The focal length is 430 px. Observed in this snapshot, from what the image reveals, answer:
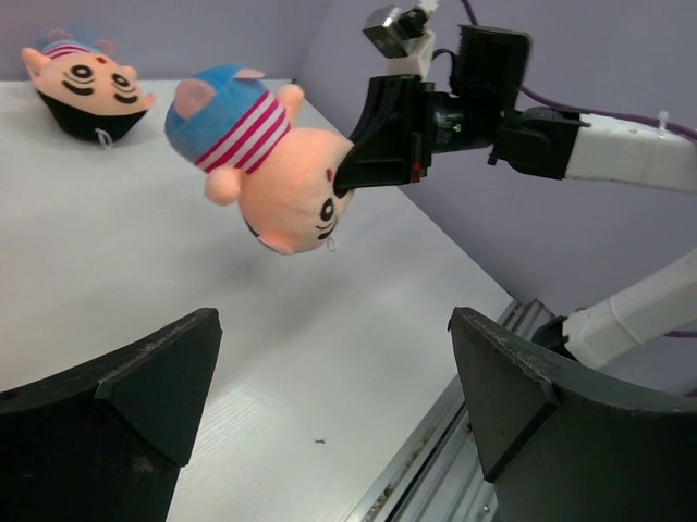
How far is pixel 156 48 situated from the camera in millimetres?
696

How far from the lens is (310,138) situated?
1.165 feet

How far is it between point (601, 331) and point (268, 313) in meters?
0.401

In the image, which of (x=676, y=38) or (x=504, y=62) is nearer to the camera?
(x=504, y=62)

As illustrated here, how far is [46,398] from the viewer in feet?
0.235

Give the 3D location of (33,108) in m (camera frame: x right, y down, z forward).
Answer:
(-0.424, -0.212, 0.561)

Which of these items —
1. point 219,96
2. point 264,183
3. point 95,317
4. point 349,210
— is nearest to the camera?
point 219,96

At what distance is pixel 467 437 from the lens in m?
0.558

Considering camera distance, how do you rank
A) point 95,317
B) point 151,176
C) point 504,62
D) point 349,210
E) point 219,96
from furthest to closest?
point 349,210, point 151,176, point 95,317, point 504,62, point 219,96

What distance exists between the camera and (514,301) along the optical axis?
0.844 meters

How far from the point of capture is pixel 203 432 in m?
0.405

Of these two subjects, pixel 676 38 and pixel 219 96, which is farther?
pixel 676 38

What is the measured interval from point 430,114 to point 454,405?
389mm

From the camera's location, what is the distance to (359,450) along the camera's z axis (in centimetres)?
47.2

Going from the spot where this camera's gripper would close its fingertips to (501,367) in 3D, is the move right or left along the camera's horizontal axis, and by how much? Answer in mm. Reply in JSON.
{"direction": "right", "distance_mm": 41}

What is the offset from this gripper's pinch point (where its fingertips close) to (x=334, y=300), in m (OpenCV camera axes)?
(-0.017, 0.031, 0.451)

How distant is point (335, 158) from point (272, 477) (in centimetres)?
30.8

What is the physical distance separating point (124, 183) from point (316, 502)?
1.481 feet

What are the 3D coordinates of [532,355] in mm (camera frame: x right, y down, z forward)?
(41, 20, 96)

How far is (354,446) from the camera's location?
47.3cm

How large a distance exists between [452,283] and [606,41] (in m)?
0.453

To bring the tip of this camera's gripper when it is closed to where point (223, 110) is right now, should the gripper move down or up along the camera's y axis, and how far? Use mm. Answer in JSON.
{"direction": "up", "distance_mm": 131}

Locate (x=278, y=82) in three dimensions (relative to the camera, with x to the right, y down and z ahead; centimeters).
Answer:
(-16.4, -41.6, 95.3)

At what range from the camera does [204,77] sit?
31.3 cm

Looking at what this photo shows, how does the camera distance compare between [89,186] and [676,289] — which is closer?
[676,289]

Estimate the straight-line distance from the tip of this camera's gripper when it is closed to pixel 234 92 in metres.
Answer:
0.234

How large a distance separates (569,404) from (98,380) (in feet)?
0.286
